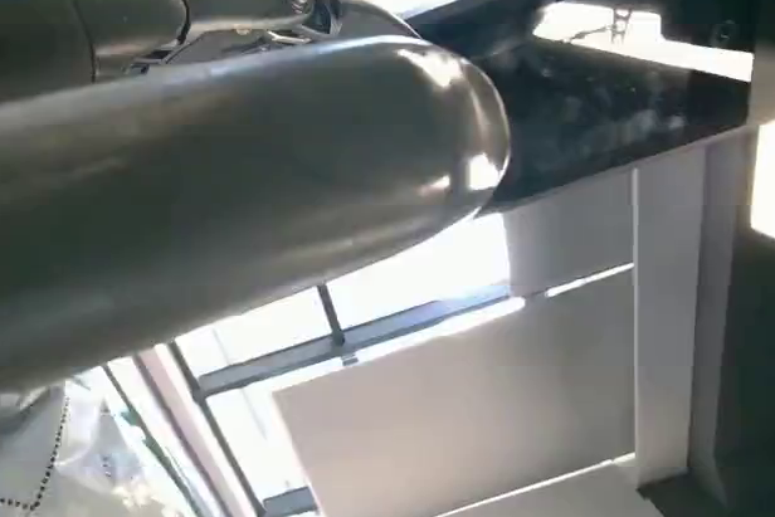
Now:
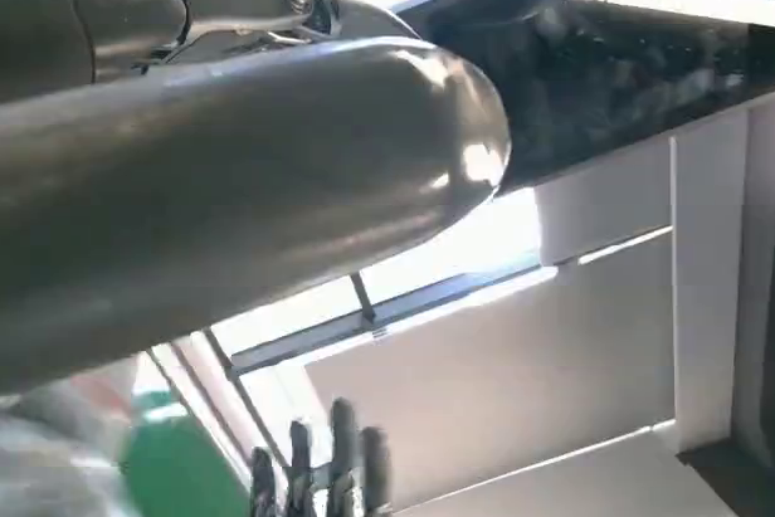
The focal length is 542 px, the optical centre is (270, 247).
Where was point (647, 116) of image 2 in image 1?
[595, 153]
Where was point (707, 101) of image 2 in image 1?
[651, 141]
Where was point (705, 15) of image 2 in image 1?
[654, 60]
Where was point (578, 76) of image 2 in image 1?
[530, 110]
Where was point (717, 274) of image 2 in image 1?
[677, 312]
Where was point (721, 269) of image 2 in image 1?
[680, 308]
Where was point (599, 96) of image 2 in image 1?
[550, 130]
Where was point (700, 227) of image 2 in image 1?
[659, 265]
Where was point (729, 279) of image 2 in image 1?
[687, 318]
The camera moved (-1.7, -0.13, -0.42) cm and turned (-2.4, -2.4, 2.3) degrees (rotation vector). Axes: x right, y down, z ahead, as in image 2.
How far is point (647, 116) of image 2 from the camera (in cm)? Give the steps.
Match in image 1: (595, 153)
Lens distortion: small
Corrected for the turn = (595, 153) rotated by (2.4, 2.4, -2.3) degrees = (625, 113)
Parallax in x = 625 - 647 = -22 px
Pixels from centre = 625 - 270 = 355 px
Depth = (focal length * move right - pixels from centre * move ahead) / parallax = (542 * (-1.7) - 355 * (-0.42)) / (-22) = (-921.4 - (-149.1)) / (-22) = -772.3 / (-22) = 35.1 cm
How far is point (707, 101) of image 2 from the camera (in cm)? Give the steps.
Match in image 1: (651, 141)
Lens distortion: small
Corrected for the turn = (651, 141) rotated by (2.4, 2.4, -2.3) degrees = (685, 97)
Parallax in x = 685 - 707 = -22 px
Pixels from centre = 685 - 270 = 415 px
Depth = (focal length * move right - pixels from centre * move ahead) / parallax = (542 * (-1.7) - 415 * (-0.42)) / (-22) = (-921.4 - (-174.3)) / (-22) = -747.1 / (-22) = 34.0 cm
